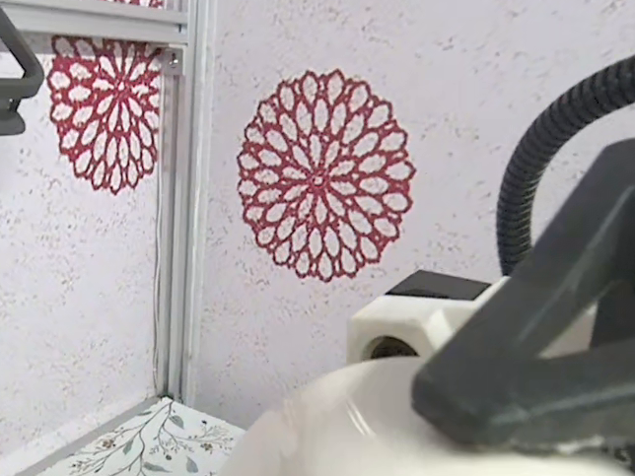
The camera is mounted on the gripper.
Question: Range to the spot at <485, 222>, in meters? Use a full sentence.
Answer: The z-distance from the camera to the spot at <485, 222> is 0.680 m.

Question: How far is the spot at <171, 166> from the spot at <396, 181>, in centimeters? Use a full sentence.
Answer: The straight-line distance between the spot at <171, 166> and the spot at <396, 181> is 27.3 cm.

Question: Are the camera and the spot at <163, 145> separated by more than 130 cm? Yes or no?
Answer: No.

